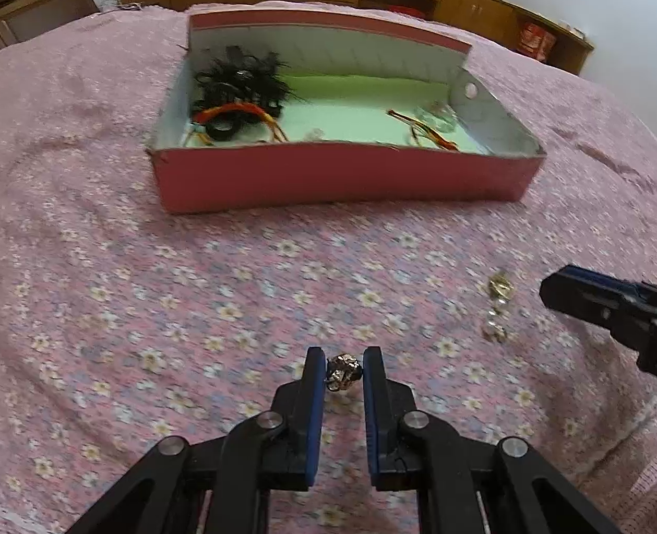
The small knobbly silver ornament at pixel (x=344, y=372) or the box at pixel (x=347, y=181), farther from camera? the box
Calculate the distance from the box at pixel (x=347, y=181) to the small knobbly silver ornament at pixel (x=344, y=372). Use centimeters. 10.8 centimeters
Is the bed at pixel (x=86, y=286) nearer the camera than the surface at (x=457, y=464), or is it the reverse? the surface at (x=457, y=464)
